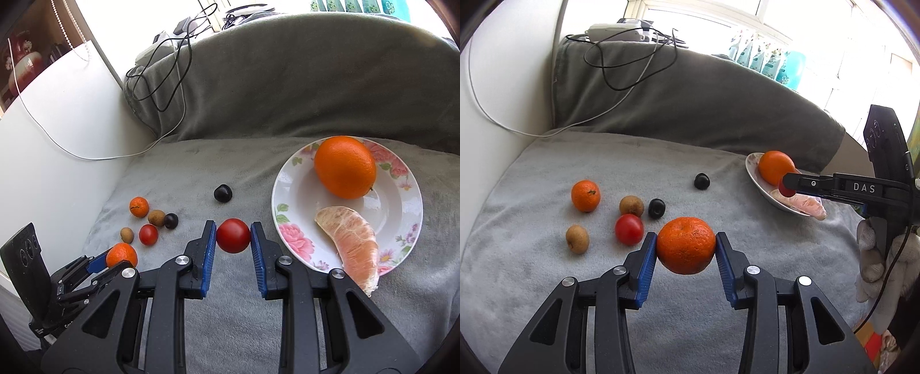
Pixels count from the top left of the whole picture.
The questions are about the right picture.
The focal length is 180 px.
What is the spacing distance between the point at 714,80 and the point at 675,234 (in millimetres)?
322

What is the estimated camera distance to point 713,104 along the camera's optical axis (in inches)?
13.27

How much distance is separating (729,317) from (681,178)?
203 mm

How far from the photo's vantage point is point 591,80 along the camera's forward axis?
266 mm

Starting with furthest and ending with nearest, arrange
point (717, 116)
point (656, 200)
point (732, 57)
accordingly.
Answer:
point (732, 57) > point (717, 116) > point (656, 200)

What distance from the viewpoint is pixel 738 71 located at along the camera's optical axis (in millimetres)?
291

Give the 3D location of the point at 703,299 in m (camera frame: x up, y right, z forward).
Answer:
(-0.101, 0.015, 0.142)

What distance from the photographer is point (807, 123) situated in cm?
37.0

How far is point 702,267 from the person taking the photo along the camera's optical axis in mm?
102

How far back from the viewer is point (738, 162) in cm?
34.9

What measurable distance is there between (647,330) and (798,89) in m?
0.893

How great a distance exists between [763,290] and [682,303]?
0.336ft

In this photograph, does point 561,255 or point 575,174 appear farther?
point 575,174

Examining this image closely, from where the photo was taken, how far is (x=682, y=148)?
33.8 cm

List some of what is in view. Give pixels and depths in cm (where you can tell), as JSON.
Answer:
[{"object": "white wall panel", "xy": [508, 86]}, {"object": "blanket", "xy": [545, 273], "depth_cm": 11.4}, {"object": "mandarin", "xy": [685, 245], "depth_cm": 9.9}]

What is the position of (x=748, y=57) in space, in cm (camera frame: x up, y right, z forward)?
(56.2, 25.9, 55.6)

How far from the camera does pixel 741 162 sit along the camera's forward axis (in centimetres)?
35.2

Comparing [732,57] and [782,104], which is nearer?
[782,104]
